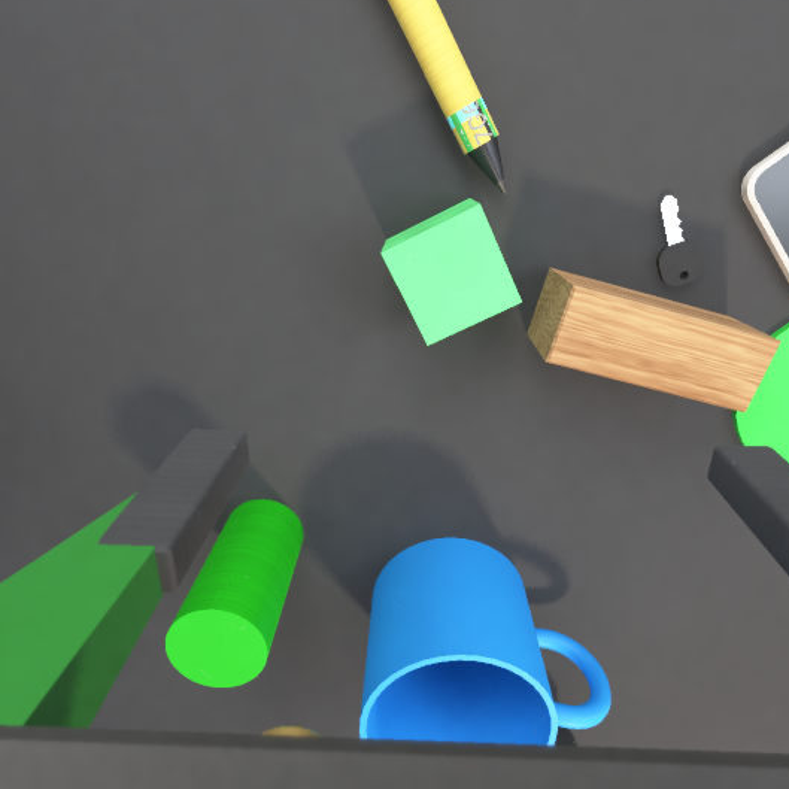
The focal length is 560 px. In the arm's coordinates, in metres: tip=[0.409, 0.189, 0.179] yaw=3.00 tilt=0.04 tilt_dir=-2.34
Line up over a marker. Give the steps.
Marker: at (440, 60)
Spot straight below the gripper: (443, 294)
Gap right in the image ≈ -0.003 m
Gap up in the image ≈ 0.087 m
Image right, in the arm's axes = (cos(yaw), sin(yaw)) = (cos(3.00), sin(3.00)) = (-0.990, 0.141)
Image up, in the arm's axes = (-sin(yaw), cos(yaw)) = (-0.141, -0.990)
Move = gap right * image right + gap up * image up = -0.003 * (-0.990, 0.141) + 0.087 * (-0.141, -0.990) = (-0.009, -0.087) m
Goal = tip + move = (0.409, 0.189) + (-0.009, -0.087) = (0.400, 0.102) m
Length of the move = sqrt((-0.009)^2 + (-0.087)^2) = 0.087 m
Lined up before the move (within 0.02 m)? 0.087 >= 0.02, so no
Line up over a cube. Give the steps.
Cube: at (451, 272)
Spot straight below the gripper: (443, 294)
Gap right in the image ≈ 0.003 m
Gap up in the image ≈ 0.009 m
Image right, in the arm's axes = (cos(yaw), sin(yaw)) = (cos(3.00), sin(3.00)) = (-0.990, 0.141)
Image up, in the arm's axes = (-sin(yaw), cos(yaw)) = (-0.141, -0.990)
Move = gap right * image right + gap up * image up = 0.003 * (-0.990, 0.141) + 0.009 * (-0.141, -0.990) = (-0.004, -0.008) m
Goal = tip + move = (0.409, 0.189) + (-0.004, -0.008) = (0.405, 0.181) m
Length of the move = sqrt((-0.004)^2 + (-0.008)^2) = 0.009 m
Lined up before the move (within 0.02 m)? 0.009 < 0.02, so yes
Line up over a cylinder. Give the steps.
Cylinder: at (237, 597)
Spot straight below the gripper: (443, 294)
Gap right in the image ≈ -0.084 m
Gap up in the image ≈ -0.125 m
Image right, in the arm's axes = (cos(yaw), sin(yaw)) = (cos(3.00), sin(3.00)) = (-0.990, 0.141)
Image up, in the arm's axes = (-sin(yaw), cos(yaw)) = (-0.141, -0.990)
Move = gap right * image right + gap up * image up = -0.084 * (-0.990, 0.141) + (-0.125) * (-0.141, -0.990) = (0.101, 0.112) m
Goal = tip + move = (0.409, 0.189) + (0.101, 0.112) = (0.510, 0.301) m
Length of the move = sqrt(0.101^2 + 0.112^2) = 0.151 m
Lined up before the move (within 0.02 m)? 0.151 >= 0.02, so no
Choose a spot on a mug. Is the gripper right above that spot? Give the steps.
Mug: at (464, 622)
Spot straight below the gripper: (443, 294)
Gap right in the image ≈ 0.014 m
Gap up in the image ≈ -0.147 m
Image right, in the arm's axes = (cos(yaw), sin(yaw)) = (cos(3.00), sin(3.00)) = (-0.990, 0.141)
Image up, in the arm's axes = (-sin(yaw), cos(yaw)) = (-0.141, -0.990)
Move = gap right * image right + gap up * image up = 0.014 * (-0.990, 0.141) + (-0.147) * (-0.141, -0.990) = (0.007, 0.148) m
Goal = tip + move = (0.409, 0.189) + (0.007, 0.148) = (0.416, 0.337) m
Length of the move = sqrt(0.007^2 + 0.148^2) = 0.148 m
Lined up (within 0.02 m)? 0.148 >= 0.02, so no
